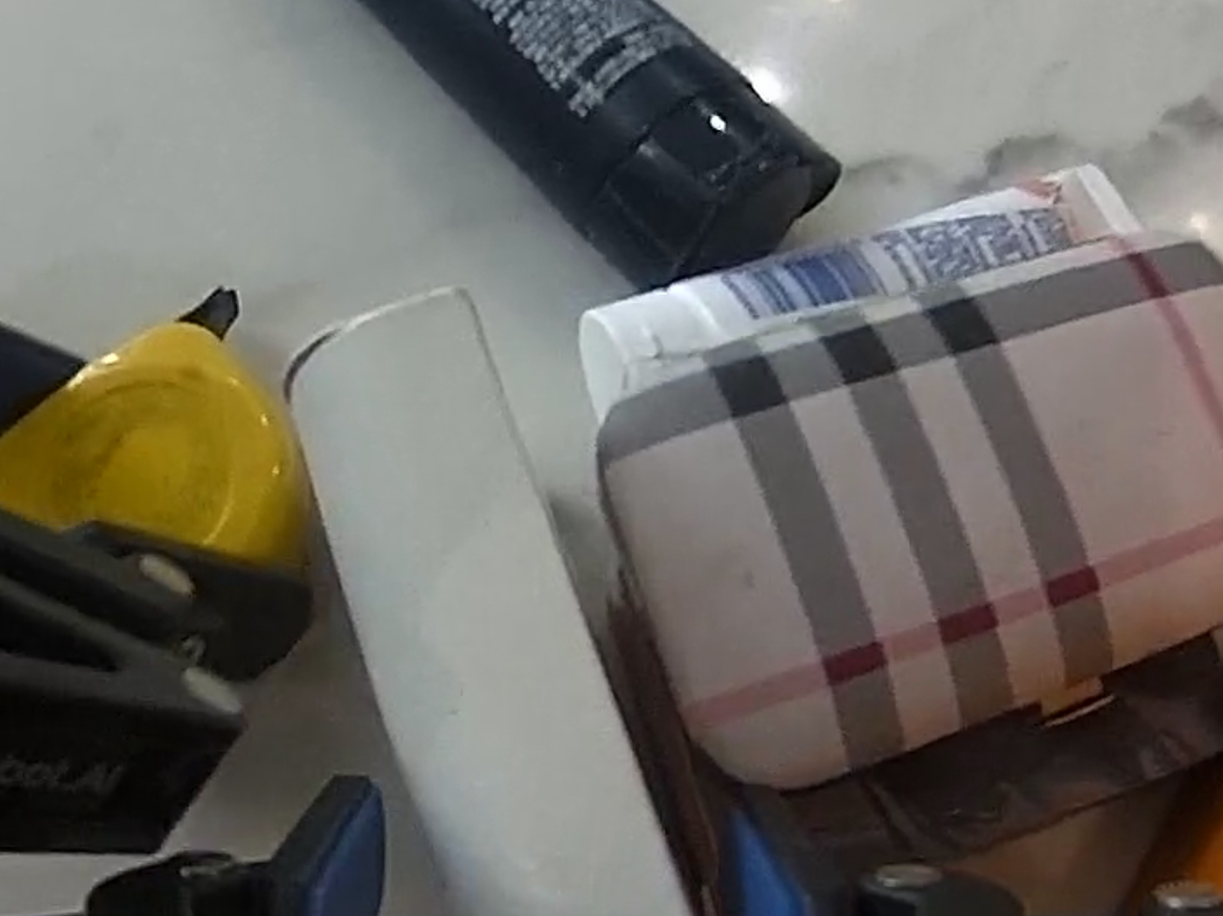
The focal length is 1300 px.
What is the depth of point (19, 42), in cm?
25.6
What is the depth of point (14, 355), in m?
0.191
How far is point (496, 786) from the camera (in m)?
0.130
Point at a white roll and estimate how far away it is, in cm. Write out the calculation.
Location: (504, 726)
Edges: (401, 765), (610, 692)
Apparent span = √((610 - 401)² + (765 - 692)²) = 221 px
Physical span ≈ 2.3 cm
Depth = focal length × physical span / apparent span = 1300 × 2.3 / 221 = 13.5 cm
